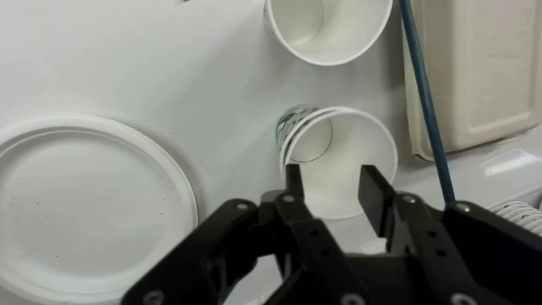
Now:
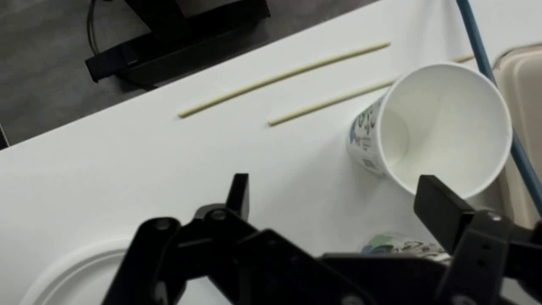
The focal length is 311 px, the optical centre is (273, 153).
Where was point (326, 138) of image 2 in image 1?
[243, 12]
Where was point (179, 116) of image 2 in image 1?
out of view
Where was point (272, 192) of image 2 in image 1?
[194, 68]
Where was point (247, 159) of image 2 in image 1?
[165, 35]
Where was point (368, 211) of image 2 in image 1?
[285, 85]
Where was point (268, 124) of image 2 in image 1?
[182, 0]
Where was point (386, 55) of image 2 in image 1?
out of view
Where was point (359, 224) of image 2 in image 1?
[277, 97]
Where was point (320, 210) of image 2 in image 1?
[241, 85]
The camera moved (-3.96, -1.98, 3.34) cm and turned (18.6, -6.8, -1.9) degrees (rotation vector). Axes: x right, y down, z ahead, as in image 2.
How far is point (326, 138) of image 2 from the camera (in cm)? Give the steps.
Match in image 1: (243, 12)
Lens distortion: small
With the camera's turn undone = (243, 12) rotated by (-18.6, 6.8, 1.9) degrees = (284, 122)
Shift in x = 284 - 326 = -42 px
Pixels from centre = 284 - 273 = 11 px
Depth = (focal length * move right - pixels from centre * move ahead) / shift = (311 * (-3.96) - 11 * 3.34) / (-42) = (-1231.56 - 36.74) / (-42) = -1268.3 / (-42) = 30.2 cm
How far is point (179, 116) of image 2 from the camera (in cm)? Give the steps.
Match in image 1: out of view, so can't triangulate
Estimated depth ≈ 29.6 cm
